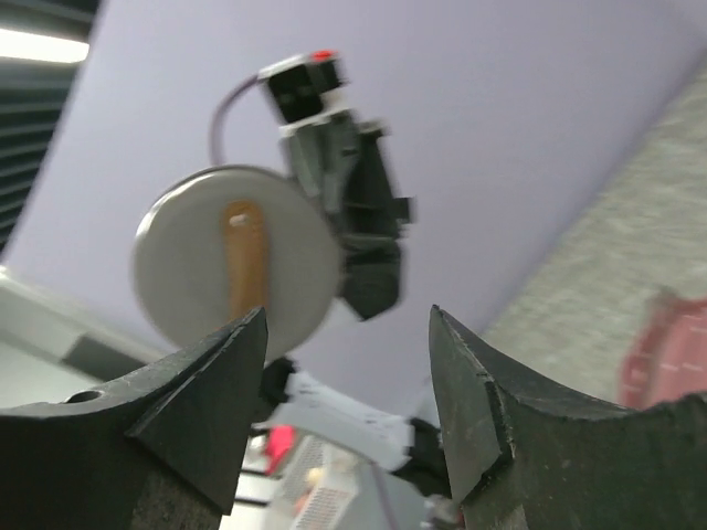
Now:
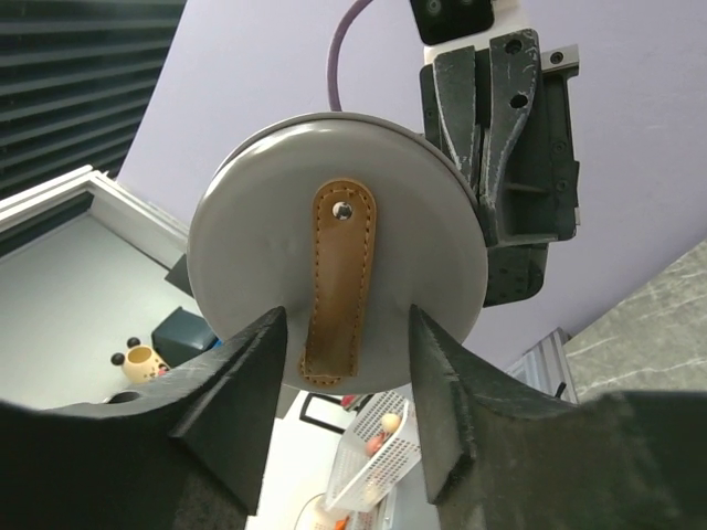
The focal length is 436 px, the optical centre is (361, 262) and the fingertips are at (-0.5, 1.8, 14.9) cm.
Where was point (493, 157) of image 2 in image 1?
[337, 187]
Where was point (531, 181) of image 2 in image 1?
[366, 202]
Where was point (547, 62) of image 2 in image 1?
[360, 128]
